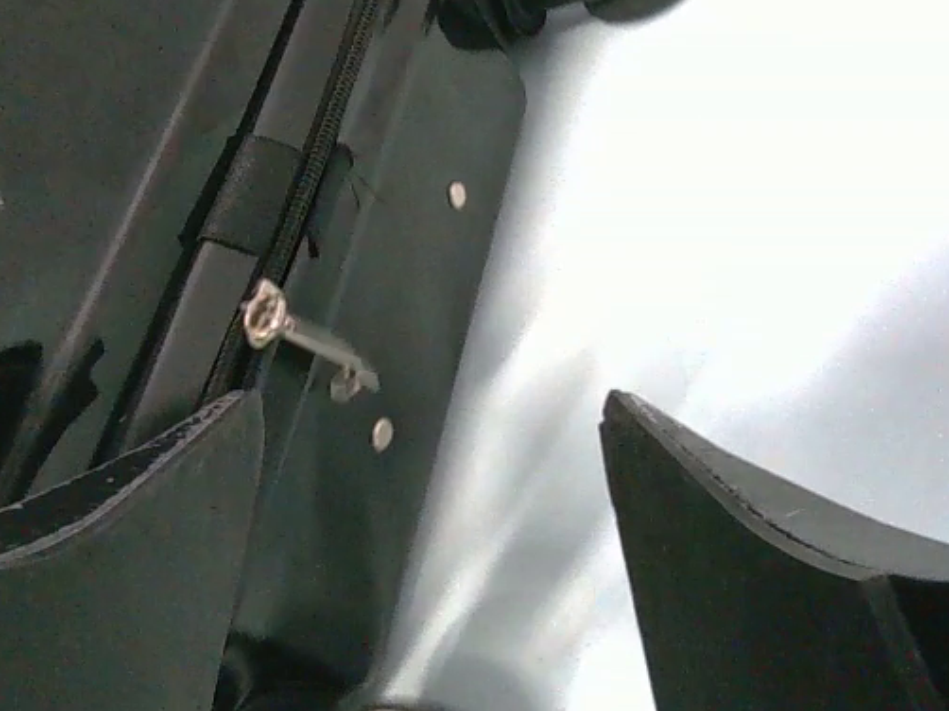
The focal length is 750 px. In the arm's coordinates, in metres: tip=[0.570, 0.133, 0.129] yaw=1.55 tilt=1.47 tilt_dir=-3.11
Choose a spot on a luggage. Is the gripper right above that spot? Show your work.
Luggage: pixel (106, 93)
Going straight down, the gripper lands at: (619, 545)
Gap right in the picture ≈ -0.054 m
Gap up in the picture ≈ 0.070 m
Picture right, in the arm's axes = (cos(yaw), sin(yaw)) = (cos(1.55), sin(1.55)) = (0.021, 1.000)
Picture up, in the arm's axes = (-sin(yaw), cos(yaw)) = (-1.000, 0.021)
Move = gap right * picture right + gap up * picture up = -0.054 * (0.021, 1.000) + 0.070 * (-1.000, 0.021) = (-0.071, -0.053) m
Goal = tip + move = (0.570, 0.133) + (-0.071, -0.053) = (0.499, 0.080) m
Distance to move = sqrt((-0.071)^2 + (-0.053)^2) = 0.089 m
Lined up (within 0.02 m)? 0.089 >= 0.02, so no
